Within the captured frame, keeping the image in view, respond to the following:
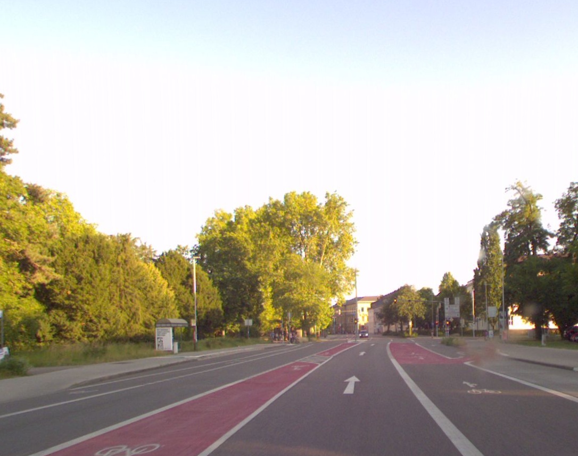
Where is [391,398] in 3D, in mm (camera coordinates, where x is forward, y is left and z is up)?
(10488, -2243, -3596)

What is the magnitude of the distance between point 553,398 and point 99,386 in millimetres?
14516

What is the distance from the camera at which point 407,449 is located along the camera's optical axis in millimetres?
5913

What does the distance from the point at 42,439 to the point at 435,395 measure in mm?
7474

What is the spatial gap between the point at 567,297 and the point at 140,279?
5630 cm

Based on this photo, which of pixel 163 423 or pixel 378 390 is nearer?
pixel 163 423

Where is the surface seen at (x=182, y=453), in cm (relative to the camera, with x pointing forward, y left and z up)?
(611, 127, -270)

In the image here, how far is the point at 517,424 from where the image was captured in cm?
720

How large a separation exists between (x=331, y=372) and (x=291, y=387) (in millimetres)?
4850

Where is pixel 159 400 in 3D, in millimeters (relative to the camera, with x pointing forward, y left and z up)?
(12171, 2990, -4030)

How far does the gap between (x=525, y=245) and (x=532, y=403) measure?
49.8m

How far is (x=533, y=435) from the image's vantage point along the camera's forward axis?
641 centimetres

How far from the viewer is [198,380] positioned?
1716cm

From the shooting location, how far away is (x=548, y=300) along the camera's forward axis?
44.6 m

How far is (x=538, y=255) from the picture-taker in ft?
179

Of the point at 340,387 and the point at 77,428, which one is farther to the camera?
the point at 340,387

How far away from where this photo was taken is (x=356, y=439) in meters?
6.53

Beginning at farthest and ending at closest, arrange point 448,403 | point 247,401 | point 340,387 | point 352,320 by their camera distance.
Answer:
point 352,320 → point 340,387 → point 247,401 → point 448,403

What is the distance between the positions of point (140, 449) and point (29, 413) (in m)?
6.01

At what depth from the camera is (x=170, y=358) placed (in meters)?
34.1

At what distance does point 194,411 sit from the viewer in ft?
32.1

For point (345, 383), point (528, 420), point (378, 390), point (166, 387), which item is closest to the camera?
point (528, 420)

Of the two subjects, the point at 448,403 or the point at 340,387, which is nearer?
the point at 448,403
